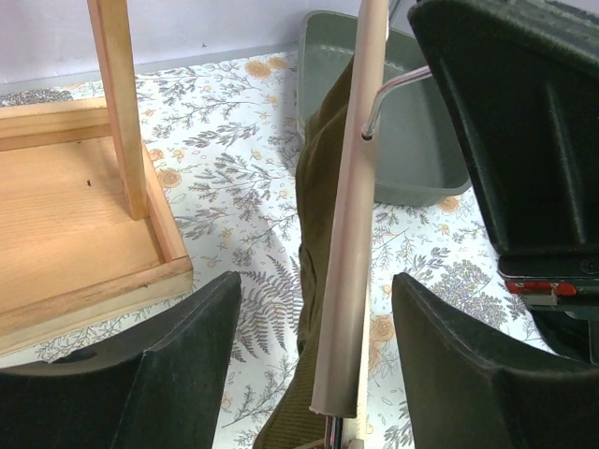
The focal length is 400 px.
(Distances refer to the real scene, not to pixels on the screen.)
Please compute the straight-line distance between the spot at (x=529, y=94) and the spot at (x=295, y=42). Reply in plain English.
The 3D distance between the spot at (x=529, y=94) and the spot at (x=295, y=42) comes to 0.674 m.
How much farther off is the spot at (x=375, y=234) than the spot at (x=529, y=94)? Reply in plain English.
From the camera, the spot at (x=375, y=234) is more distant than the spot at (x=529, y=94) by 0.432 m.
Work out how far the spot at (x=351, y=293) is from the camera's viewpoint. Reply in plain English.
Looking through the camera, the spot at (x=351, y=293) is about 0.129 m away.
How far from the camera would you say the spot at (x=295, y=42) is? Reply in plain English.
The spot at (x=295, y=42) is at a depth of 0.703 m.
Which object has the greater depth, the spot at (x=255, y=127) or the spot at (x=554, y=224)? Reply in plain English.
Of the two, the spot at (x=255, y=127) and the spot at (x=554, y=224), the farther is the spot at (x=255, y=127).
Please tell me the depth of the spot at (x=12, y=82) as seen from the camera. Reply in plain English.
Relative to the camera, the spot at (x=12, y=82) sits at a depth of 0.510 m.
